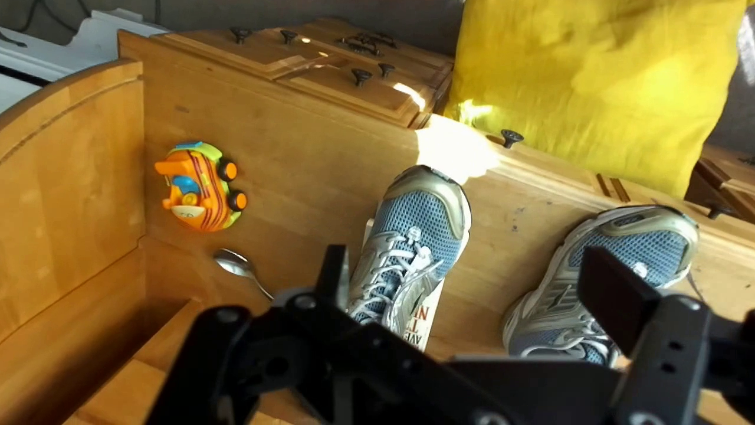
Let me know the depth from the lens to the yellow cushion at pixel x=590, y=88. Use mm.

About 620 millimetres

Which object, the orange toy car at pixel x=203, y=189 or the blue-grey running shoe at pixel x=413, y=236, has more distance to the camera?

The orange toy car

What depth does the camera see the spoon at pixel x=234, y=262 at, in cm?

About 63.2 centimetres

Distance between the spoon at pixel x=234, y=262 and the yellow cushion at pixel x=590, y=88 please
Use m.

About 0.571 metres

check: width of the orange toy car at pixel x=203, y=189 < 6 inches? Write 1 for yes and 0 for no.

1

